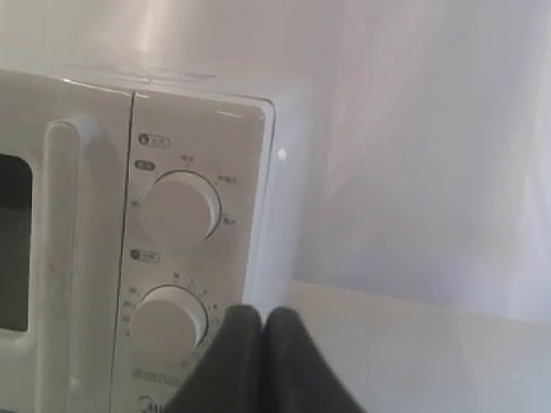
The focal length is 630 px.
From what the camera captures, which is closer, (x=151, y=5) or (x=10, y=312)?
(x=10, y=312)

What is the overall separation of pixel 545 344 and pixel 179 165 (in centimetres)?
50.0

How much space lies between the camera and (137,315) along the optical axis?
1.280 ft

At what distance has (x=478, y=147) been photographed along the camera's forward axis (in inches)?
28.99

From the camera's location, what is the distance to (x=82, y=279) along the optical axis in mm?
395

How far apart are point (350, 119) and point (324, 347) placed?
27.8 centimetres

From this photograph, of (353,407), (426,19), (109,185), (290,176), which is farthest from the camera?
(426,19)

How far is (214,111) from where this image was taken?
35.2 centimetres

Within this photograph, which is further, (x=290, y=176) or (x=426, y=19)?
(x=426, y=19)

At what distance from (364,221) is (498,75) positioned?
22.9 cm

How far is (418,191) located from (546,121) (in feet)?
0.525

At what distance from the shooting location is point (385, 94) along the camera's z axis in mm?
738

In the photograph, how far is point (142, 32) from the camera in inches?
30.50

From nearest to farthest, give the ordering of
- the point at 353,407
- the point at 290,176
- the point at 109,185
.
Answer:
the point at 353,407, the point at 109,185, the point at 290,176

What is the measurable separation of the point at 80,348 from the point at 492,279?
535 mm

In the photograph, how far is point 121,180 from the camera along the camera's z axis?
14.58 inches

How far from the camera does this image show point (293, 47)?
2.432ft

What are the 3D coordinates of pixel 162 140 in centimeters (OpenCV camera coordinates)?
(-6.5, -3.8, 36.0)

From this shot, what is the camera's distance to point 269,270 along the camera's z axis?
1.618ft

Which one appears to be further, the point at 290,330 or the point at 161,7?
the point at 161,7

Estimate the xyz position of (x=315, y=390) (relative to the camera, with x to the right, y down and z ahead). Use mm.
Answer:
(5, 25, 87)

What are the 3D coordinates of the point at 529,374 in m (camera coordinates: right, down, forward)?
(0.244, 0.161, 0.619)

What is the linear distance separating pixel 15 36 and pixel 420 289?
2.010 ft
